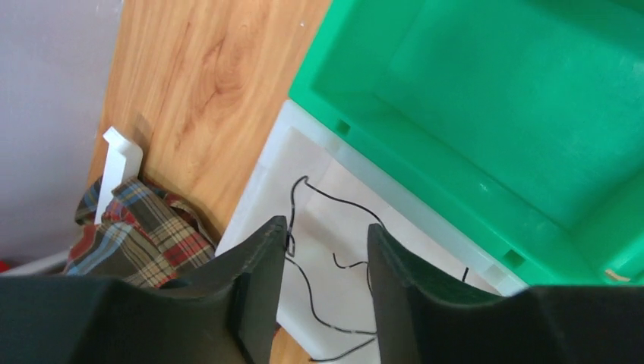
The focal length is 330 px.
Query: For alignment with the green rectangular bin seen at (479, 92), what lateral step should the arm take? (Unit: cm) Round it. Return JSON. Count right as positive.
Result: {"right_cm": 9}
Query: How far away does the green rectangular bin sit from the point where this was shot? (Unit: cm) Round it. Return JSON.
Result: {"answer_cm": 19}
